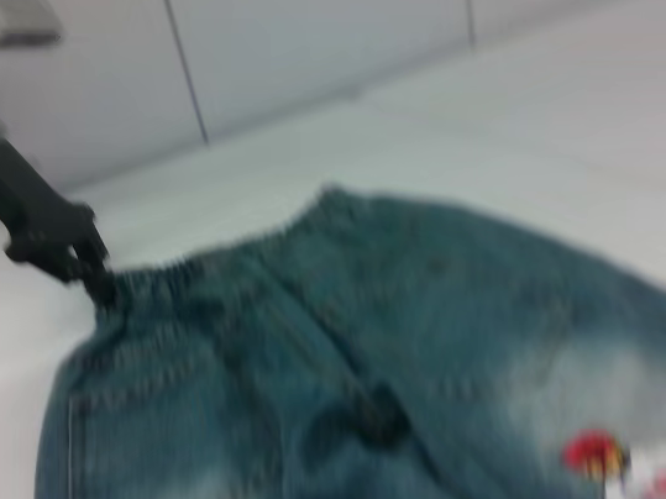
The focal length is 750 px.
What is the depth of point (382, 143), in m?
0.76
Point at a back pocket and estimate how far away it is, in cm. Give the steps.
Position in the image: (173, 448)
Edges: (69, 498), (264, 409)
Span in pixels = sqrt((264 - 69)^2 + (498 - 409)^2) = 214 px
Real span: about 11.0 cm
Distance = focal length * real span / span in pixels = 750 * 11.0 / 214 = 38.6 cm
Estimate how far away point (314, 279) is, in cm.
50.4
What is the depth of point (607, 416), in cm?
35.2
